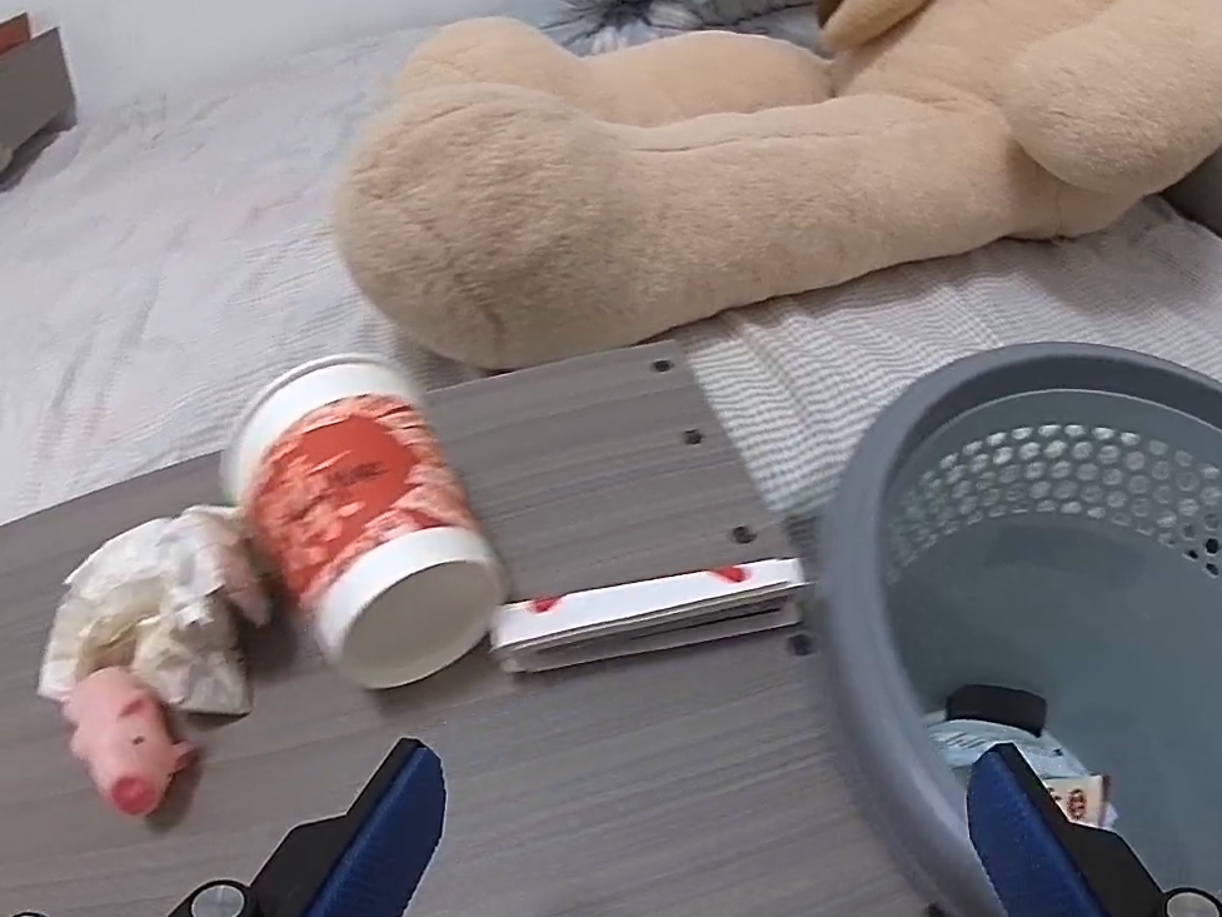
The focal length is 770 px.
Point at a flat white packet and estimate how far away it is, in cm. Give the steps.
Location: (656, 604)
Edges: (491, 644), (805, 589)
Span in the image = √((805 − 491)² + (644 − 589)²) = 319 px
True span ≈ 9.0 cm
Depth = focal length × true span / span in the image = 770 × 9.0 / 319 = 21.7 cm
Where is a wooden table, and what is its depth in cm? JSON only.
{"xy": [580, 835], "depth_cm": 19.0}
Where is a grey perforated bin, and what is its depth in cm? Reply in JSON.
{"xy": [1143, 509], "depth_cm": 33.2}
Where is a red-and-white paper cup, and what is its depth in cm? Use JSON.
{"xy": [364, 523], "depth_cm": 18.3}
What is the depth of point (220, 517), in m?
0.196
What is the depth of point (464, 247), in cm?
35.0
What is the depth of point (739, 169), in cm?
45.2
